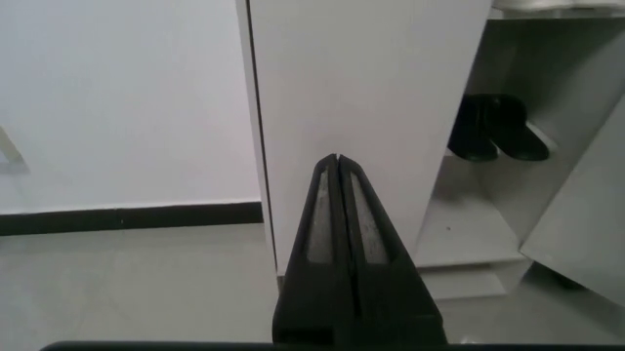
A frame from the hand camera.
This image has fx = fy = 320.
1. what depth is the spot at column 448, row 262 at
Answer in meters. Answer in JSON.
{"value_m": 0.56}
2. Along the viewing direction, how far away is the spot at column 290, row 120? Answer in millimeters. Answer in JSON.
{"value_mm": 343}
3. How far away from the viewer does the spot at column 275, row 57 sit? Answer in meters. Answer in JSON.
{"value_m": 0.30}
